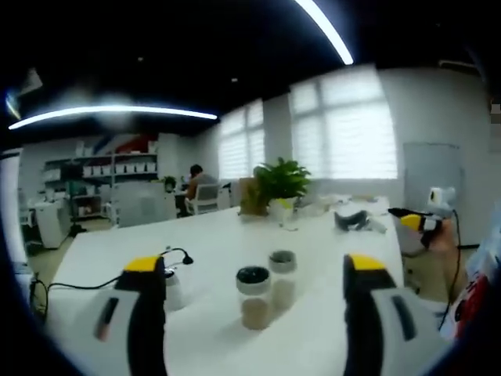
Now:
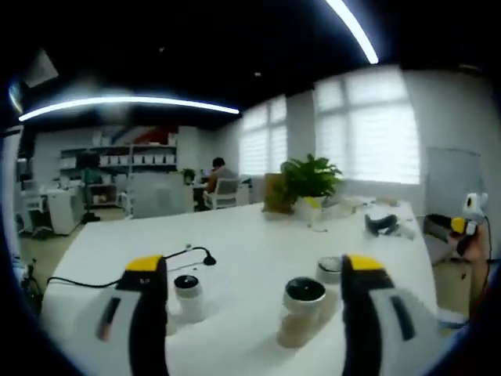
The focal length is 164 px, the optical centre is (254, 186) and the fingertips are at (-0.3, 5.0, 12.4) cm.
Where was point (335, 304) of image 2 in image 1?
[294, 293]
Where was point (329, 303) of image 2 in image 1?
[287, 292]
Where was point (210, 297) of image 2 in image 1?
[187, 291]
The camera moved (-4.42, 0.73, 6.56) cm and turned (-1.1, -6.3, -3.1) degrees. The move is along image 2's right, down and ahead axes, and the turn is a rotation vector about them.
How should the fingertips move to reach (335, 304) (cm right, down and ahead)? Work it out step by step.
In image 1: (294, 293)
Lens distortion: too large to triangulate
Depth by eye ≈ 20.4 cm
Right of the camera ≈ 14.1 cm
Down from the camera ≈ 20.7 cm
Offset = (right, down, depth) - fingertips = (14.1, 20.7, 20.4) - (-0.3, 5.0, 12.4) = (14.4, 15.7, 8.0) cm
Between the fingers? no
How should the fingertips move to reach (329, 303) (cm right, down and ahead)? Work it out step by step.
In image 1: (287, 292)
Lens distortion: too large to triangulate
Depth by eye ≈ 19.9 cm
Right of the camera ≈ 12.4 cm
Down from the camera ≈ 19.6 cm
Offset = (right, down, depth) - fingertips = (12.4, 19.6, 19.9) - (-0.3, 5.0, 12.4) = (12.7, 14.6, 7.5) cm
Between the fingers? no
